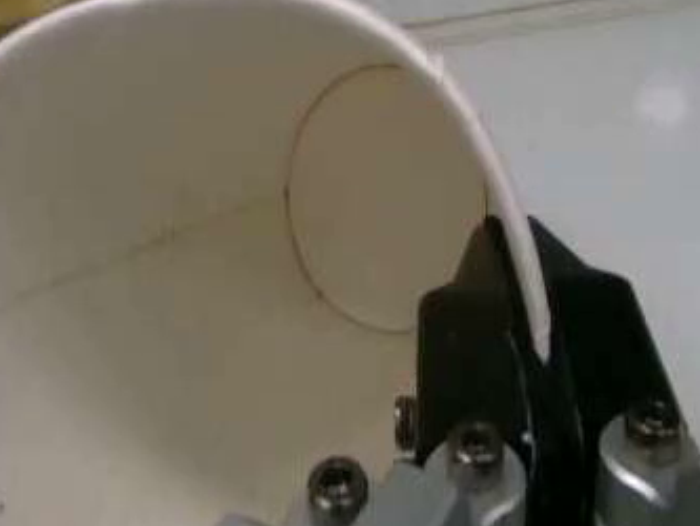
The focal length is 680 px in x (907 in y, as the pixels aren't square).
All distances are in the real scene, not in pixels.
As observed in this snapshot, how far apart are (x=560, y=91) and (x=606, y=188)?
7.5 centimetres

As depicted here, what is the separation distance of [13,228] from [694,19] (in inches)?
11.95

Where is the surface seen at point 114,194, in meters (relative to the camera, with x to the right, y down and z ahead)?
(-0.053, -0.012, 0.165)

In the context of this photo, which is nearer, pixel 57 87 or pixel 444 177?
pixel 57 87

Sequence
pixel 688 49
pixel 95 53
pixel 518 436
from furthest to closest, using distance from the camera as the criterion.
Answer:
pixel 688 49 → pixel 95 53 → pixel 518 436

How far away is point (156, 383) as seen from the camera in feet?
0.585

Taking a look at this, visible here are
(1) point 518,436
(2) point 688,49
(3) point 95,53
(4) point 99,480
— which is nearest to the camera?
(1) point 518,436

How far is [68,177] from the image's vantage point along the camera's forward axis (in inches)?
6.15

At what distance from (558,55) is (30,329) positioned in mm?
263

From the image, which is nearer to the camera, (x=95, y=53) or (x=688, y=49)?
(x=95, y=53)

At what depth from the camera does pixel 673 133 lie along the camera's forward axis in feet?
0.840

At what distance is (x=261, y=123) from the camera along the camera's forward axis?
0.175m

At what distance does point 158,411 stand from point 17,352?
0.033 metres

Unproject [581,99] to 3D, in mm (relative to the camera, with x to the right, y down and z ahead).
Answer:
(104, -55, 296)

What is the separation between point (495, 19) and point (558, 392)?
0.322m

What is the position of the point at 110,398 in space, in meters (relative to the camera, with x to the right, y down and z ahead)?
(-0.057, 0.024, 0.172)

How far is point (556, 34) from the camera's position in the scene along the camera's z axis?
35.2 centimetres

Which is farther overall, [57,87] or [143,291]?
[143,291]

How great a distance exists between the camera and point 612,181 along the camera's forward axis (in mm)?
246

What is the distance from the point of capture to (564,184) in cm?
25.7

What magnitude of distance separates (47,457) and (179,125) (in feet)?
0.205

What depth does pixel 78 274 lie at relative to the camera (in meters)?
0.168

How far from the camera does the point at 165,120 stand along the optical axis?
159 mm
